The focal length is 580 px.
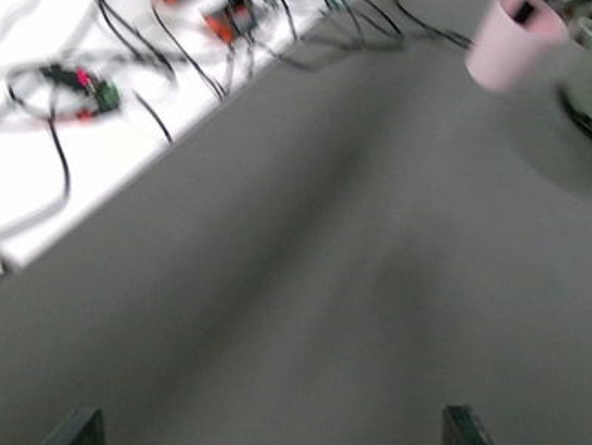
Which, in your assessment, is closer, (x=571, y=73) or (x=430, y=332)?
(x=430, y=332)

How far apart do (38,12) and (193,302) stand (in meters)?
0.491

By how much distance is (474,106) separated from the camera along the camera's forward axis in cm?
98.5

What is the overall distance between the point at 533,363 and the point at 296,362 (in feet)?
0.973

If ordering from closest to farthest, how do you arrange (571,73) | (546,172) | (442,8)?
1. (546,172)
2. (571,73)
3. (442,8)

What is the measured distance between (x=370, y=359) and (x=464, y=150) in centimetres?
42.7

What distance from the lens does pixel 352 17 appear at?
1039 mm

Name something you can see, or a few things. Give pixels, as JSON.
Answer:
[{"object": "cup", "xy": [515, 39]}]

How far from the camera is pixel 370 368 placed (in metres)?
0.606

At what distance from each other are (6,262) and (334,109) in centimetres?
49.3

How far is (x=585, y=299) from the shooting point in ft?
2.530

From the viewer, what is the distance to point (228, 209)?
0.681m

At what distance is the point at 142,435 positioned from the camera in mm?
497

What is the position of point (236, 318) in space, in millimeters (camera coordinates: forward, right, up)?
(595, -61, -99)

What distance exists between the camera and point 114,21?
83.7cm

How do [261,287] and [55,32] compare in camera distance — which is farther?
[55,32]

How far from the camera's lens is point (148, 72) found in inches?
31.20

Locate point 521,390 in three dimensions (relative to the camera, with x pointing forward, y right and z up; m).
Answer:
(0.644, 0.255, -0.190)
